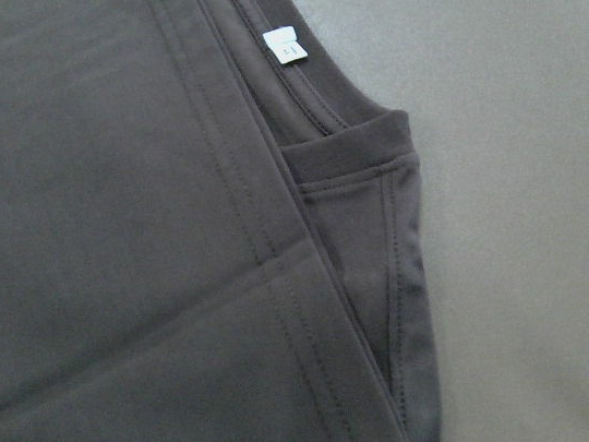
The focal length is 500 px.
depth of pixel 473,240
Answer:
17.6 cm.
Under 10 cm from the camera, pixel 249,104? Yes or no?
Answer:
No.
Please report the distance between the lens and pixel 365,63.
Answer:
20.8 cm.
distance camera pixel 350,353
Answer:
16.4 cm.
Is pixel 161,90 more in the foreground than pixel 520,339? Yes or no?
Answer:
No.
From this vantage point, how far off is pixel 241,177?
Answer:
19.2 cm.
Pixel 520,339 from pixel 350,353, distance?
Answer:
5.5 cm.
